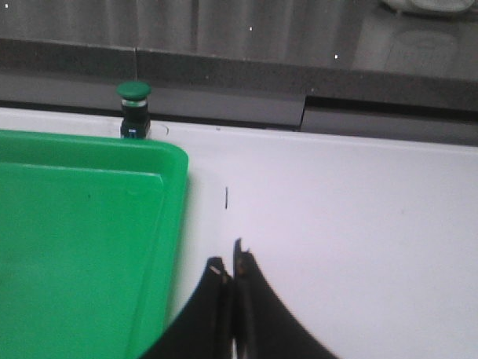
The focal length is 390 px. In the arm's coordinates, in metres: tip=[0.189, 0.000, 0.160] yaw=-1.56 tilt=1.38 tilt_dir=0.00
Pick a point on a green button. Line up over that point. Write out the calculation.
Green button: at (133, 90)
Where the gripper would land: below the image
Error right in the image ≈ -0.100 m
Error up in the image ≈ 0.326 m
Image right, in the arm's axes = (cos(yaw), sin(yaw)) = (cos(-1.56), sin(-1.56)) = (0.011, -1.000)
Image up, in the arm's axes = (-sin(yaw), cos(yaw)) = (1.000, 0.011)
Move = error right × image right + error up × image up = -0.100 × (0.011, -1.000) + 0.326 × (1.000, 0.011) = (0.325, 0.104) m
New position = tip + move = (0.189, 0.000) + (0.325, 0.104) = (0.514, 0.104) m
Length of the move = √(0.325² + 0.104²) = 0.341 m
Already lined up (within 0.02 m)? 0.341 ≥ 0.02, so no
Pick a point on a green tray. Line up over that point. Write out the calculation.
Green tray: at (79, 212)
Where the gripper would land: below the image
Error right in the image ≈ -0.133 m
Error up in the image ≈ 0.206 m
Image right, in the arm's axes = (cos(yaw), sin(yaw)) = (cos(-1.56), sin(-1.56)) = (0.011, -1.000)
Image up, in the arm's axes = (-sin(yaw), cos(yaw)) = (1.000, 0.011)
Move = error right × image right + error up × image up = -0.133 × (0.011, -1.000) + 0.206 × (1.000, 0.011) = (0.205, 0.135) m
New position = tip + move = (0.189, 0.000) + (0.205, 0.135) = (0.394, 0.135) m
Length of the move = √(0.205² + 0.135²) = 0.245 m
Already lined up (within 0.02 m)? 0.245 ≥ 0.02, so no
